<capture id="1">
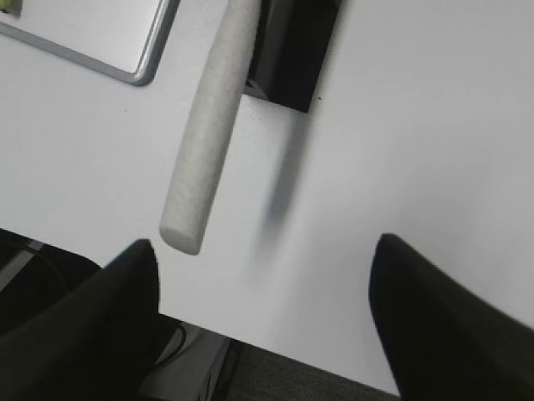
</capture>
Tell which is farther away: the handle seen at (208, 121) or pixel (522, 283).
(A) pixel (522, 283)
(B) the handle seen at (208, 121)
A
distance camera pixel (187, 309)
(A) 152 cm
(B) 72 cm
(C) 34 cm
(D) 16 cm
C
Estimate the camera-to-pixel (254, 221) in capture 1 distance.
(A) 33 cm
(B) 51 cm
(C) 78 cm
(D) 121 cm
A
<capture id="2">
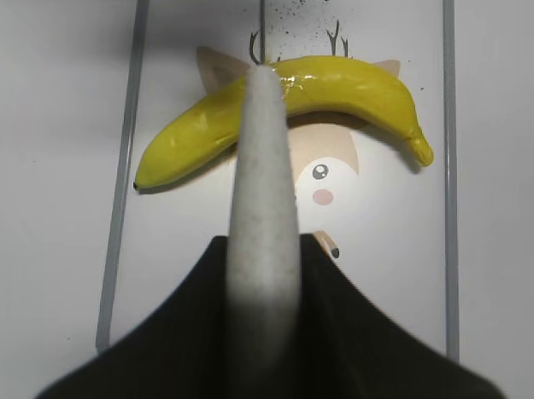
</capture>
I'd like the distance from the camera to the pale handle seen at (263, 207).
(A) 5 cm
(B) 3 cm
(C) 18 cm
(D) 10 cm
D
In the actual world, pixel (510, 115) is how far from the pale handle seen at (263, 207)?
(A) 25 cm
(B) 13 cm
A
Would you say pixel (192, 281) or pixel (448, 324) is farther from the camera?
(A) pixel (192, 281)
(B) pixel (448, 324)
B
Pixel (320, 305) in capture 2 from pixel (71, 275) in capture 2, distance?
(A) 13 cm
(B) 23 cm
B
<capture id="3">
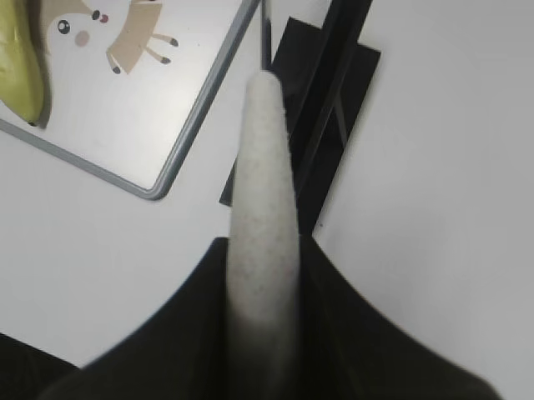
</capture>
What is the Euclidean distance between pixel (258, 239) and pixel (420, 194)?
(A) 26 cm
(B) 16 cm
A
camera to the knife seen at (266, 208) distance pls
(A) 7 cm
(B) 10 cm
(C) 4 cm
B
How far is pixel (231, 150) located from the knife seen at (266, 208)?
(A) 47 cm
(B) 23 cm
B
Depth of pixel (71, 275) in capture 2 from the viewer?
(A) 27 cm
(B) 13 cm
A
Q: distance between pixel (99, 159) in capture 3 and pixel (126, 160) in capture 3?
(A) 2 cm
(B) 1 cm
A
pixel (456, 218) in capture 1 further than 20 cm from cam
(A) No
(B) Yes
B
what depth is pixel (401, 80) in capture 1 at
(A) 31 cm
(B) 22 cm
A
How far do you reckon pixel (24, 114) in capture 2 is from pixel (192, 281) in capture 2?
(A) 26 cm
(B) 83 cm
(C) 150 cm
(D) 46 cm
A
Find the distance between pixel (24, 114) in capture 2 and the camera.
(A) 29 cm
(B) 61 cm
A
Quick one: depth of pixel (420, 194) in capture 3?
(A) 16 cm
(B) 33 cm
B
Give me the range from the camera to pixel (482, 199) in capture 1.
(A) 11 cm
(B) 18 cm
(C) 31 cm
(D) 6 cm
C
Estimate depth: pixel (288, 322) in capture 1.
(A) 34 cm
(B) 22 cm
A
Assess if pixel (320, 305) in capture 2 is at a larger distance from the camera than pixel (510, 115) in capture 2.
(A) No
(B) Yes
A
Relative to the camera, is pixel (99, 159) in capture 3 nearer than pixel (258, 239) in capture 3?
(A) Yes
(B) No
B
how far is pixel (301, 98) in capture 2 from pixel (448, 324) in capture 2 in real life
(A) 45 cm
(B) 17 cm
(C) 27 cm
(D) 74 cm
B
